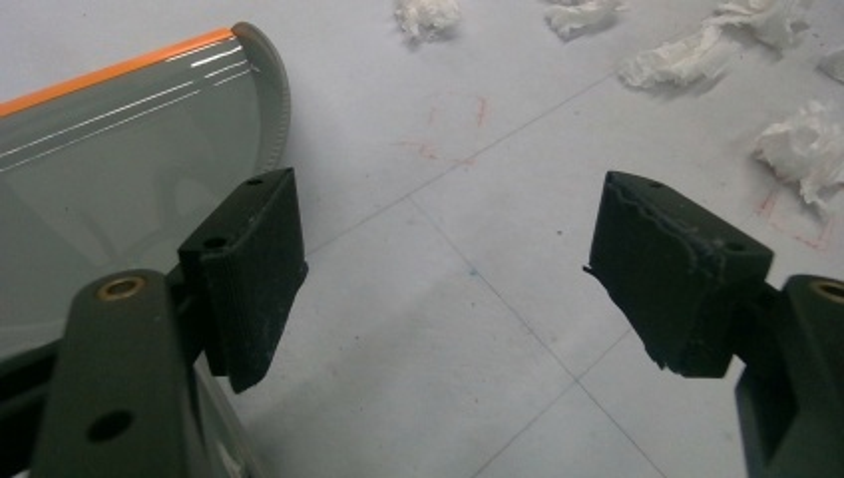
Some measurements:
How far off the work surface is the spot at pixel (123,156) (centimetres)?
~0.0 cm
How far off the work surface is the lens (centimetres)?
~14.1 cm
